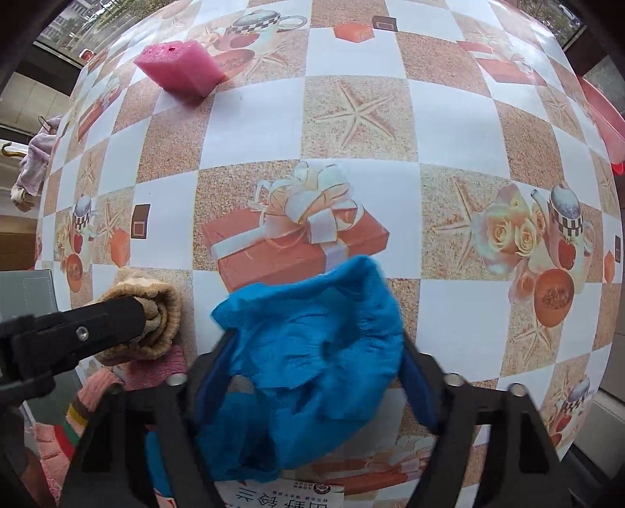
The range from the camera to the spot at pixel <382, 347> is 9 cm.
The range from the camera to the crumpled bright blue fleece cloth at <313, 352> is 8 cm.
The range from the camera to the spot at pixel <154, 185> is 14 cm.
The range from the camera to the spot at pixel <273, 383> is 8 cm.
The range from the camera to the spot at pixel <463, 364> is 11 cm.
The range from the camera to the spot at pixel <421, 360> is 8 cm.
